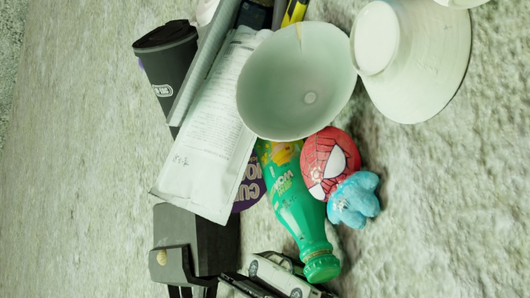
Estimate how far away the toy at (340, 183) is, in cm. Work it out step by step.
Opposite edges: (306, 139), (366, 224)
Real size: about 12.6 cm
Size in pixels = sqrt((366 - 306)^2 + (224 - 139)^2) = 104 px
Focal length: about 660 px
Distance from the camera = focal length * real size / size in pixels = 660 * 12.6 / 104 = 80.0 cm
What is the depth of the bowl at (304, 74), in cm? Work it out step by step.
Opposite edges: (237, 81), (356, 81)
Real size: about 15.4 cm
Size in pixels = 356 - 237 = 119 px
Distance from the camera = focal length * real size / size in pixels = 660 * 15.4 / 119 = 85.4 cm
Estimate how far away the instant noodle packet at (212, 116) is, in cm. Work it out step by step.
Opposite edges: (266, 29), (188, 211)
Real size: about 27.4 cm
Size in pixels = sqrt((266 - 188)^2 + (211 - 29)^2) = 198 px
Distance from the camera = focal length * real size / size in pixels = 660 * 27.4 / 198 = 91.3 cm
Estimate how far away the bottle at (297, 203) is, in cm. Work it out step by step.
Opposite edges: (276, 141), (325, 282)
Real size: about 19.2 cm
Size in pixels = sqrt((325 - 276)^2 + (282 - 141)^2) = 149 px
Distance from the camera = focal length * real size / size in pixels = 660 * 19.2 / 149 = 85.0 cm
